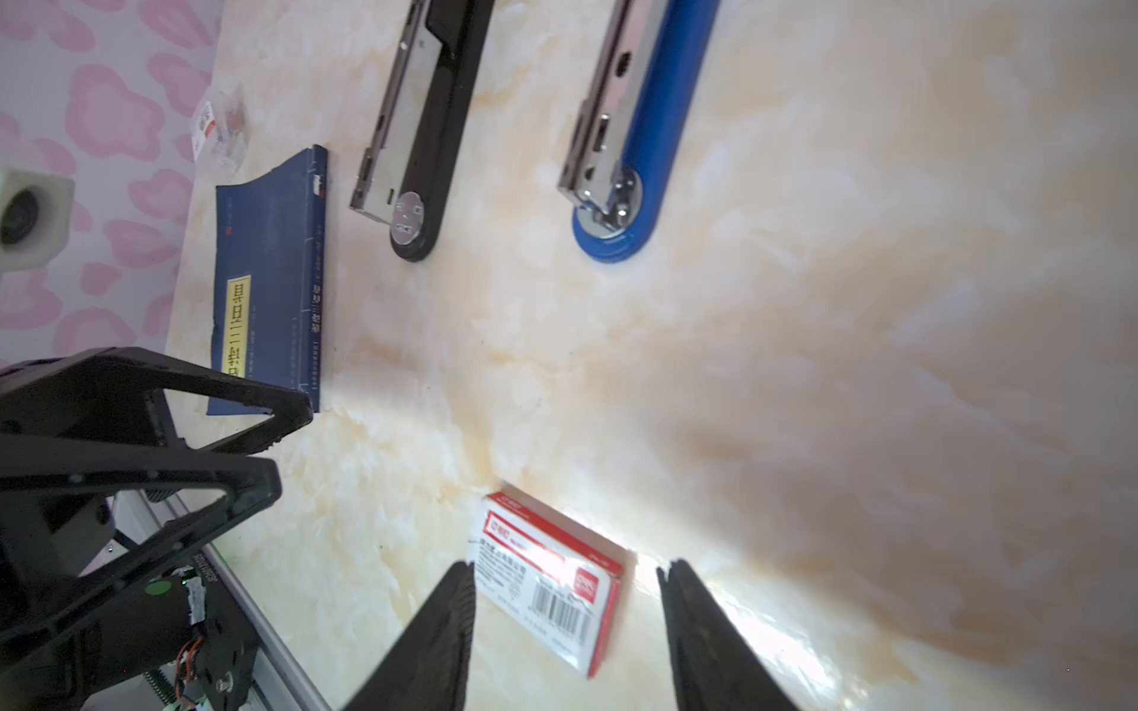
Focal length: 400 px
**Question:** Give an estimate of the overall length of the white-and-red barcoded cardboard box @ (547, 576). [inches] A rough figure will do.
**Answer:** 3 in

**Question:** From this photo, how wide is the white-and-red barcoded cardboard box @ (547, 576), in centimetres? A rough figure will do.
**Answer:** 5 cm

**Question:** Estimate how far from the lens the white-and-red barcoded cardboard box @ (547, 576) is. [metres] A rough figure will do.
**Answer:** 0.16 m

